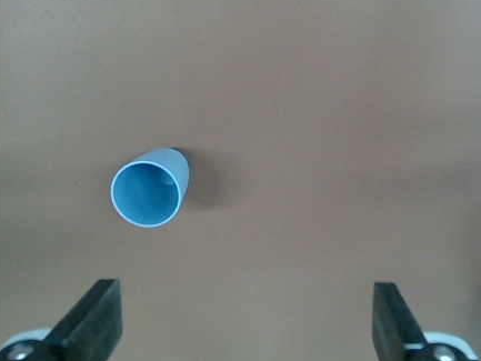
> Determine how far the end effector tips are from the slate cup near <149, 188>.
16.3 in
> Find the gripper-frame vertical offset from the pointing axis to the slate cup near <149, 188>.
down: 2.0 in
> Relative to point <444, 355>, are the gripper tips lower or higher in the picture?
higher
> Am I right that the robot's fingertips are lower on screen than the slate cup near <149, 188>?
yes
